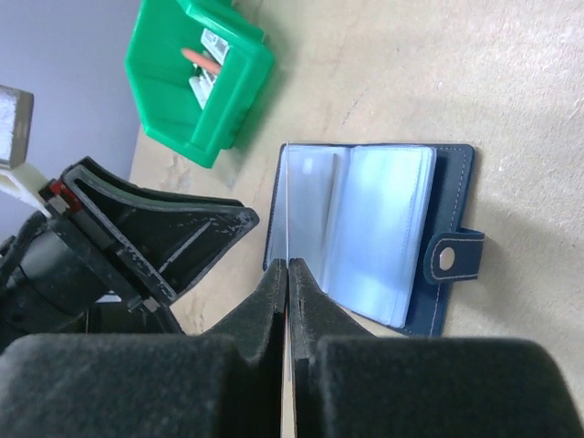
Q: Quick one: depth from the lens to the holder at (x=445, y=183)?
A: about 19.9 centimeters
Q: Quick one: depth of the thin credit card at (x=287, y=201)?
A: about 30.3 centimeters
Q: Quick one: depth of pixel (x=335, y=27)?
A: about 28.7 centimeters
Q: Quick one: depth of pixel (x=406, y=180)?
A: about 20.9 centimeters
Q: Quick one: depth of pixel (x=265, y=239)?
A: about 33.4 centimeters
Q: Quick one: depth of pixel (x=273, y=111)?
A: about 34.1 centimeters
